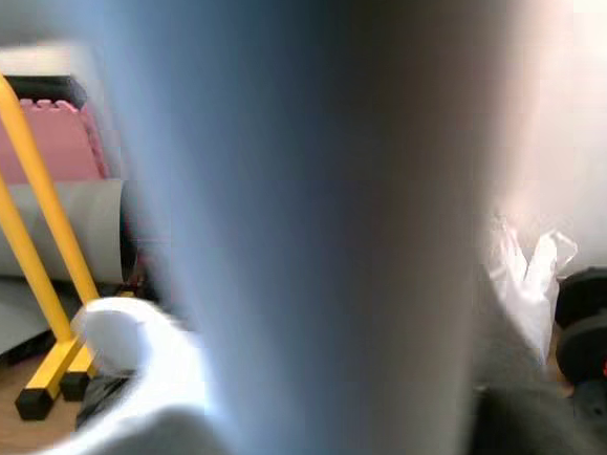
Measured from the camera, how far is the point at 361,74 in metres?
0.087

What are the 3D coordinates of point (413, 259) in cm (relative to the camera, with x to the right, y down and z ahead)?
(2.2, 0.6, 8.6)

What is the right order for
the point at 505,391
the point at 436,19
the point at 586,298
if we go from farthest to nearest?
the point at 586,298, the point at 436,19, the point at 505,391

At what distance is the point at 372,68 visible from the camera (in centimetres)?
8.7

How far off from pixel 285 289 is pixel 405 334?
0.021m

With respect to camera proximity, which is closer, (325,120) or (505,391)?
(505,391)

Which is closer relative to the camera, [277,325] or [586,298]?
[277,325]

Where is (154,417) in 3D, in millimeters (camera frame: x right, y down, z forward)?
(-27, 34, 76)

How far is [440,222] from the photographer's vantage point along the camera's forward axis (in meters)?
0.092

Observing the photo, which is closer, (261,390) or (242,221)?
(261,390)

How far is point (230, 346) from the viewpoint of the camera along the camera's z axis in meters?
0.077

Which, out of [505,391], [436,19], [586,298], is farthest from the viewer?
[586,298]

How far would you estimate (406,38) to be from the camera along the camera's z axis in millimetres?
85

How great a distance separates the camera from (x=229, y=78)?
9.1 centimetres

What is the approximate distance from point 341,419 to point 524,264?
0.937 metres

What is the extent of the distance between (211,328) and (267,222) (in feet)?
0.091

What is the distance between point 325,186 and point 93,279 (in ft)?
3.537

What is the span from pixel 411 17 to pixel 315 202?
4.2 centimetres

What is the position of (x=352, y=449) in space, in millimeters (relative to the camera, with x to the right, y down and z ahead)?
(11, 49, 93)

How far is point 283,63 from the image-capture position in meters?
0.088

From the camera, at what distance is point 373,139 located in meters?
0.090

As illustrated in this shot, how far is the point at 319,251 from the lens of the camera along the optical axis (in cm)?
9.3

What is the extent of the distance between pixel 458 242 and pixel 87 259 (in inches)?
41.59
